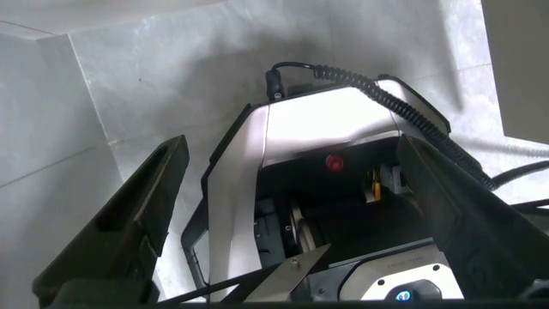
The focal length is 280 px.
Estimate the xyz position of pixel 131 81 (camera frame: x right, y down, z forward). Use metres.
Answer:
(-0.315, -0.168, 0.618)

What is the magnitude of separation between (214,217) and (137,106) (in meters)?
0.332

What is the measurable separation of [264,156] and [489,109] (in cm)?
66.7

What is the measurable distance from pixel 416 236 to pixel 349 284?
0.094 m

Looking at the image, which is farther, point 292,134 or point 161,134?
point 161,134

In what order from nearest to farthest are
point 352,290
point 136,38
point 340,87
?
1. point 352,290
2. point 340,87
3. point 136,38

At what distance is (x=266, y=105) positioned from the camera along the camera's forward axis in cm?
44.5

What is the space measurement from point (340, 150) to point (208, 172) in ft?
0.748

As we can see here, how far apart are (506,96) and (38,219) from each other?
2.979 feet

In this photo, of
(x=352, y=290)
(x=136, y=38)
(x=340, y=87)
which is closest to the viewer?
(x=352, y=290)

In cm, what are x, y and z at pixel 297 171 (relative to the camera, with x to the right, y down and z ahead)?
(4.1, 2.4, 48.6)

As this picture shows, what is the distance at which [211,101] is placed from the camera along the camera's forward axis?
653mm

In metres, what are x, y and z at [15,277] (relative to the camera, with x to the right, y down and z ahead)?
(-0.363, 0.170, 0.391)

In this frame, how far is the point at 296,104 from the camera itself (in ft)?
1.464

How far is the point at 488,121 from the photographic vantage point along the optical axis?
751 mm

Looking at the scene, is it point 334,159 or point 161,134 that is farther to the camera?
point 161,134

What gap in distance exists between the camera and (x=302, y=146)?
0.468m

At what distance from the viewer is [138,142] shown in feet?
2.174

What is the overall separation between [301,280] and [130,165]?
55.0 centimetres

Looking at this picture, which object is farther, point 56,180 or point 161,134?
point 161,134

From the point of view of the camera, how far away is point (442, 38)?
2.208ft

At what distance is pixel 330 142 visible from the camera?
46.9 cm

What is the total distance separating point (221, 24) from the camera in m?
0.607
